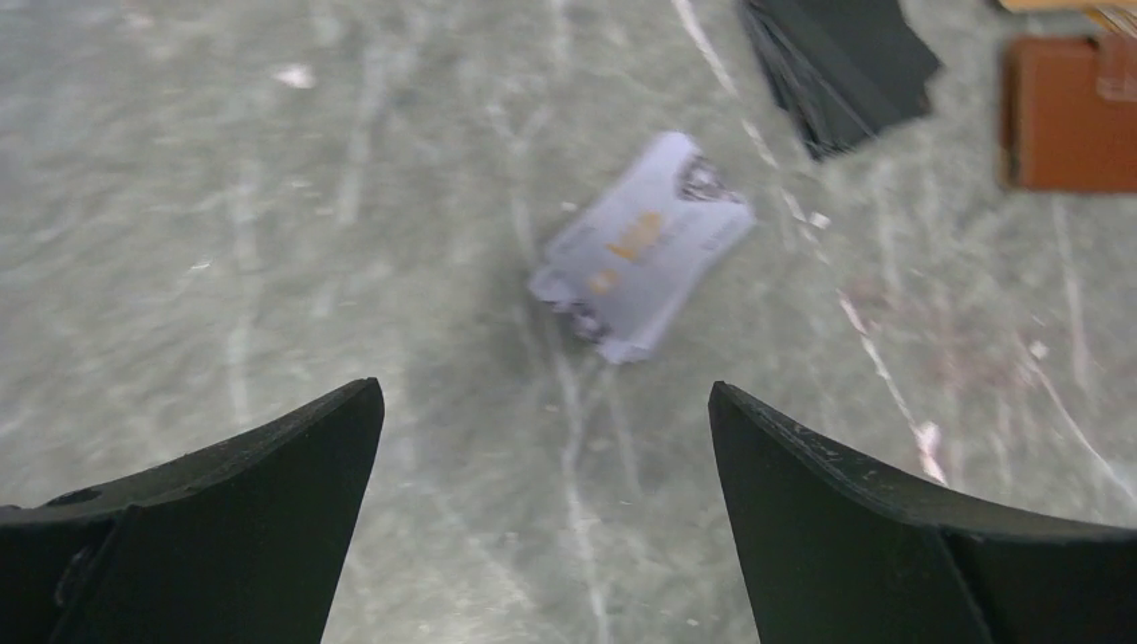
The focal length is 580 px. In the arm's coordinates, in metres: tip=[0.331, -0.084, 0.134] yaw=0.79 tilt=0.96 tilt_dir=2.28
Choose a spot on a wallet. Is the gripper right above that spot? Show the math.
Wallet: at (1067, 74)
Spot straight below the gripper: (522, 380)
Gap right in the image ~ 0.274 m
Gap up in the image ~ 0.159 m
Image right, in the arm's axes = (cos(yaw), sin(yaw)) = (cos(0.79), sin(0.79)) = (0.704, 0.710)
Image up, in the arm's axes = (-sin(yaw), cos(yaw)) = (-0.710, 0.704)
Move = gap right * image right + gap up * image up = 0.274 * (0.704, 0.710) + 0.159 * (-0.710, 0.704) = (0.080, 0.306) m
Target = tip + move = (0.331, -0.084) + (0.080, 0.306) = (0.411, 0.222) m
Length of the move = sqrt(0.080**2 + 0.306**2) = 0.316 m
Lined up (within 0.02 m)? 0.316 >= 0.02, so no
